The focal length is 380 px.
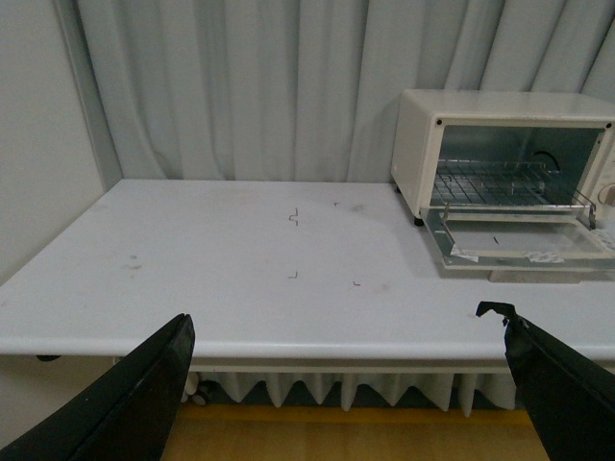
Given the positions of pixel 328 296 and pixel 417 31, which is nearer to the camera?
pixel 328 296

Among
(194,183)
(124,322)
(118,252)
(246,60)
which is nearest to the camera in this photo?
(124,322)

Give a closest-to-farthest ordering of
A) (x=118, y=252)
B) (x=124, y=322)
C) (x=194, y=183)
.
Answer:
(x=124, y=322), (x=118, y=252), (x=194, y=183)

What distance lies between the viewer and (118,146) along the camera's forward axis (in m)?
0.794

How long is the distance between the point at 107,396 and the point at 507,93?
0.815 m

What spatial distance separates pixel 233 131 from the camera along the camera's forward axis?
0.783 metres

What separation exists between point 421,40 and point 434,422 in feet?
2.788

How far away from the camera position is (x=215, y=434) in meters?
0.915

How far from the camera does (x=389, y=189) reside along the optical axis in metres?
0.844

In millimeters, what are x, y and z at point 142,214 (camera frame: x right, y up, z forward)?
(-303, 39, 704)

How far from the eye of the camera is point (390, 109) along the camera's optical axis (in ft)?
2.466

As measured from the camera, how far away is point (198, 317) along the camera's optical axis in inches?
18.60

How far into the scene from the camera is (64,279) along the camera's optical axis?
53.0 cm

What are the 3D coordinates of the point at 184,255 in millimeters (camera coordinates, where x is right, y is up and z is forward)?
(-189, -30, 587)

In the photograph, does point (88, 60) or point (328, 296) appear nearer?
point (328, 296)

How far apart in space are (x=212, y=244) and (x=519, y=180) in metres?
0.582

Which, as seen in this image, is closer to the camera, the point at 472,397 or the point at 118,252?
the point at 118,252

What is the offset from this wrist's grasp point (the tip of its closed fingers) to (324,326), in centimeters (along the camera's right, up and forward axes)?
(1.2, -8.7, 36.0)

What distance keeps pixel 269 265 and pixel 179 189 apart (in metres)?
0.346

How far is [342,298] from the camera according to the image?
508 millimetres

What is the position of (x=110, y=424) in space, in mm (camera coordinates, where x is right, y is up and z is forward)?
(-34, -33, 66)

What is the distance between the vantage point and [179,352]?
0.092 meters

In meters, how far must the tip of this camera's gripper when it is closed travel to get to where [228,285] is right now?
0.442

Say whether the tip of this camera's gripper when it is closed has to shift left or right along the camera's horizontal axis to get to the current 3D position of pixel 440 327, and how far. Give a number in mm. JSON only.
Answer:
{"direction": "right", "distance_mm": 153}

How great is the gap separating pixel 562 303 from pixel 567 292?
0.034 meters

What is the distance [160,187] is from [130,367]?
78.8cm

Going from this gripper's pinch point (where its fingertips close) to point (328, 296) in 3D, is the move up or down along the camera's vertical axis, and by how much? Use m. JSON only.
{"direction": "down", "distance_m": 0.058}
